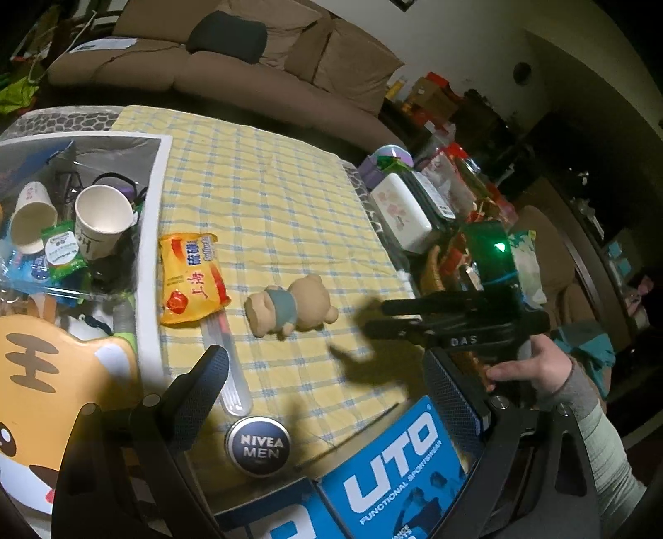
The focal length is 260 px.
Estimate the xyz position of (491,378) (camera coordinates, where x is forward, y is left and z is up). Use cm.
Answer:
(17.6, -14.5, -9.1)

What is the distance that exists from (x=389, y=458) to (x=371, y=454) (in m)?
0.023

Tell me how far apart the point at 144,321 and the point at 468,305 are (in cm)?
25.7

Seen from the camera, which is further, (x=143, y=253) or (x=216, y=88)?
(x=216, y=88)

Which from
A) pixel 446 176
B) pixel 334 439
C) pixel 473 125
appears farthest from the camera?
pixel 473 125

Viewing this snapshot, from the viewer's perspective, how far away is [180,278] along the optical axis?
0.207 metres

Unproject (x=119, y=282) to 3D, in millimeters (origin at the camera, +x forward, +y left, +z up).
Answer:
(161, 174, -7)

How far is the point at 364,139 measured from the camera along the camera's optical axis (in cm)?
113.4

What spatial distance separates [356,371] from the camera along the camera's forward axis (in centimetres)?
29.3

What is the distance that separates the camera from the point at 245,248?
0.303m

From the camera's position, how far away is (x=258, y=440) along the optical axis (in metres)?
0.176

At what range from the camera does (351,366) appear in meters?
0.293

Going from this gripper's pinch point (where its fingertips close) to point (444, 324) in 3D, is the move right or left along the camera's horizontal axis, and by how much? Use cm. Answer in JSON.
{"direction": "right", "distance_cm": 10.5}

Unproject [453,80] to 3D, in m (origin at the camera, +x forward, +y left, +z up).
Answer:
(1.624, -1.177, 1.797)

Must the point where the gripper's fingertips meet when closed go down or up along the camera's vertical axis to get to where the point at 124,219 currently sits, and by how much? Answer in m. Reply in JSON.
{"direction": "up", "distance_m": 0.075}

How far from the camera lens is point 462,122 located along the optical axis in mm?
1870

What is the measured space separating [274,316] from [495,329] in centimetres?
20.4

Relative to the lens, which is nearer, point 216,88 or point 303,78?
point 216,88

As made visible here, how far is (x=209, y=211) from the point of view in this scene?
0.300 meters

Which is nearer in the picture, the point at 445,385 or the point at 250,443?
the point at 445,385

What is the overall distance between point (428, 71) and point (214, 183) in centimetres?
222.8

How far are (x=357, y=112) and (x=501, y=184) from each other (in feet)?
7.280

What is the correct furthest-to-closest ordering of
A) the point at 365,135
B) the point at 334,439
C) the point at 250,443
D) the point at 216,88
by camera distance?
the point at 365,135 > the point at 216,88 > the point at 334,439 > the point at 250,443

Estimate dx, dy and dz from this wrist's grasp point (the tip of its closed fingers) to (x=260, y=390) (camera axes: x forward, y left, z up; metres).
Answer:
(0.088, 0.063, -0.075)

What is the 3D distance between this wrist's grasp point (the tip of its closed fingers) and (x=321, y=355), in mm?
161

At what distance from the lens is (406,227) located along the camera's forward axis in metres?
0.486

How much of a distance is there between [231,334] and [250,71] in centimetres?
112.3
